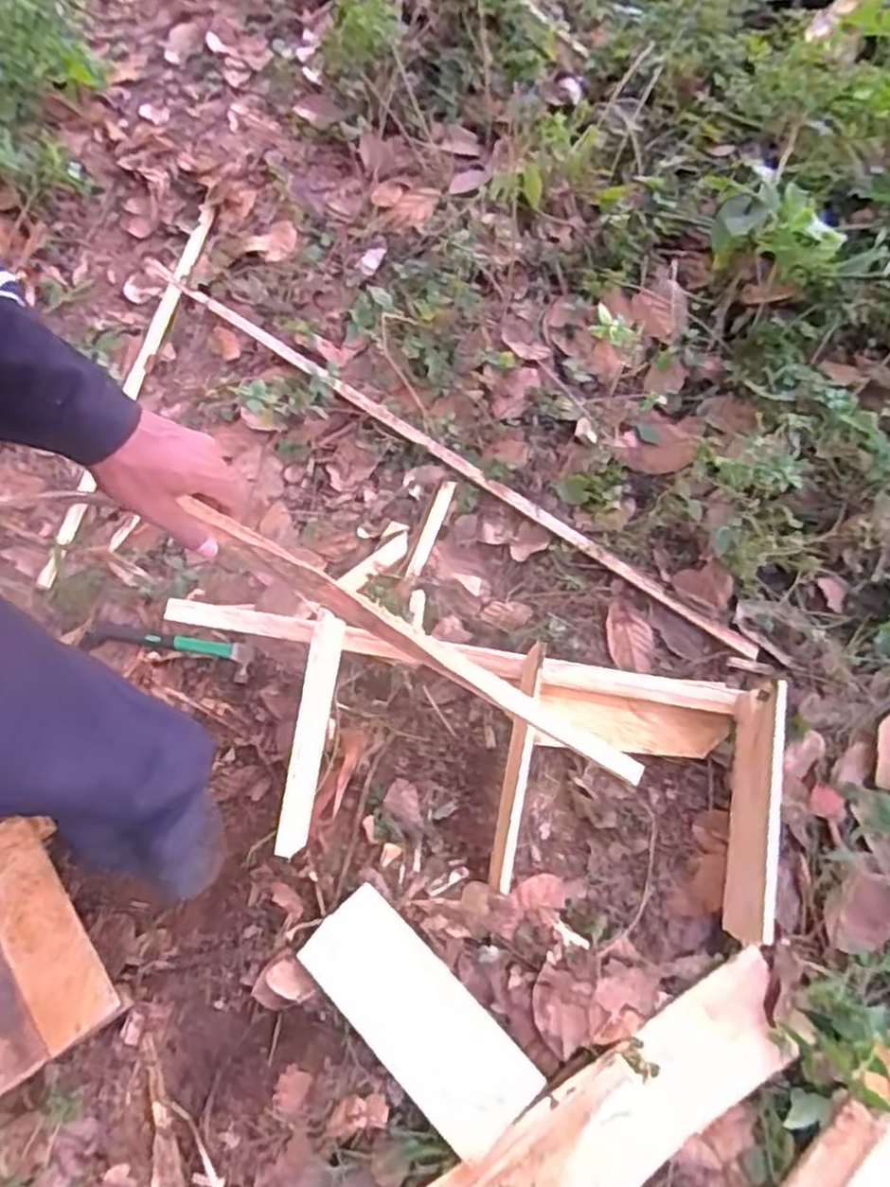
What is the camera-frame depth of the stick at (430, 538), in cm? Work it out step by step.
Opposite edges: (451, 481), (406, 585)
Real span across the line of sight ≈ 17.9 cm
Span in pixels = √((451 − 406)² + (585 − 481)²) = 113 px
Focal length ≈ 740 px
Distance from the camera = focal length × real span ÷ span in pixels = 740 × 17.9 ÷ 113 = 117.2 cm
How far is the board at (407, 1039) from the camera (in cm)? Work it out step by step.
Opposite edges: (327, 916), (509, 1126)
Real span across the line of sight ≈ 33.1 cm
Span in pixels = √((509 − 327)² + (1126 − 916)²) = 278 px
Distance from the camera = focal length × real span ÷ span in pixels = 740 × 33.1 ÷ 278 = 88.1 cm
